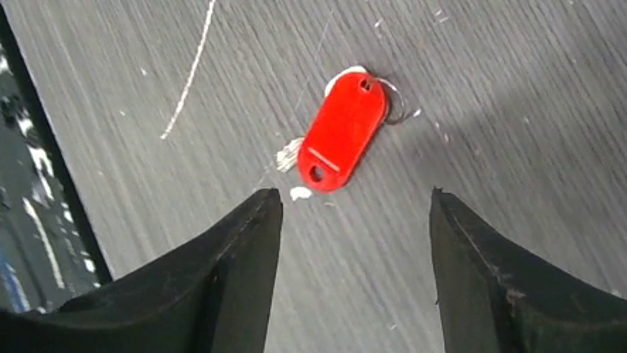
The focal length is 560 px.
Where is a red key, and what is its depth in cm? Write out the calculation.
Position in the image: (348, 119)
Edge pixels: (308, 186), (373, 78)
Apparent span = sqrt((373 - 308)^2 + (186 - 78)^2) = 126 px
Real span ≈ 4.7 cm
Distance from the camera = focal length * real span / apparent span = 560 * 4.7 / 126 = 20.9 cm
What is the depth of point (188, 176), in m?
0.239
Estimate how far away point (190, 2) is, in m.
0.231
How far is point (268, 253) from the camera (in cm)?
13.1
